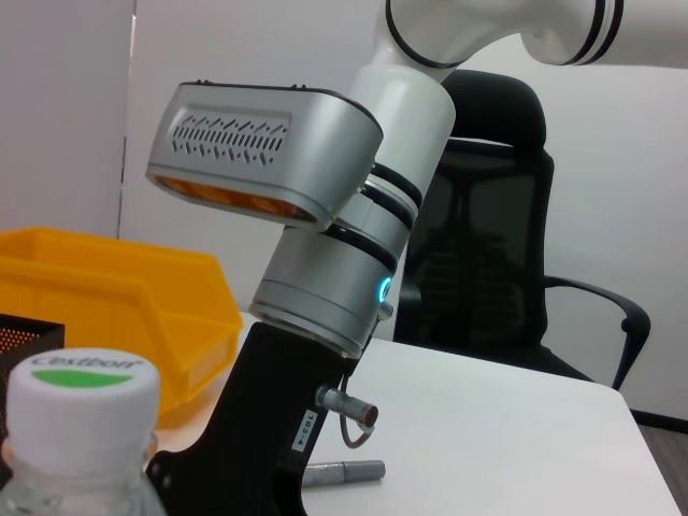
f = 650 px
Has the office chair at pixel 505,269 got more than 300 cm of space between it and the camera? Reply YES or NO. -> NO
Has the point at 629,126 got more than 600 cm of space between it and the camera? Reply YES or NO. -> NO
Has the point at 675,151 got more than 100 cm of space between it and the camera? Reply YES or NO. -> YES
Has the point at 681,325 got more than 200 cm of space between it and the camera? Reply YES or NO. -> YES
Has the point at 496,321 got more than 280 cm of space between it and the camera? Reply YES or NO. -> NO
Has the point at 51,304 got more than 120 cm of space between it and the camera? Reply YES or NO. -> NO
